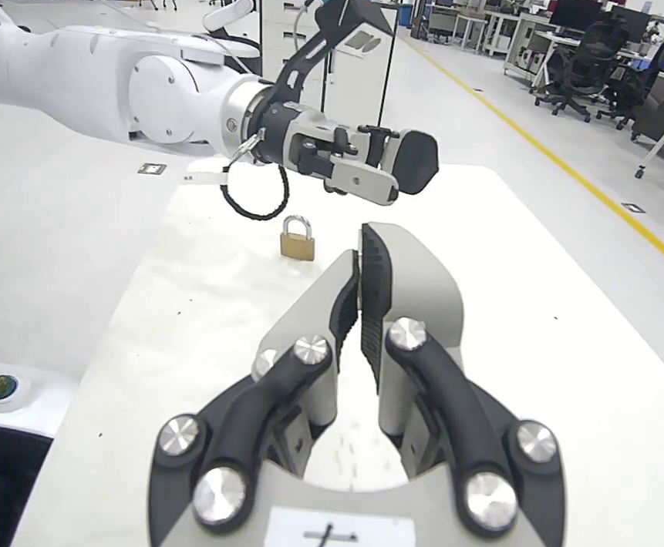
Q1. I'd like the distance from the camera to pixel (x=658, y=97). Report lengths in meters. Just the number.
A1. 3.190

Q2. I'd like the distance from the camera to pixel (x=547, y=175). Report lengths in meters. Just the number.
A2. 2.596

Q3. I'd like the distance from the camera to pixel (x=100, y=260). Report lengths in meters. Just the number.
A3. 1.508

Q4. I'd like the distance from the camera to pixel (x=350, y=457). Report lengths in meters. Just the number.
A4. 0.300

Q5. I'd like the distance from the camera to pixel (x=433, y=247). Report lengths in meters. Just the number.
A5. 0.519

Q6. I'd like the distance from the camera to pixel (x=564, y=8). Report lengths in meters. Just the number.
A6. 3.982

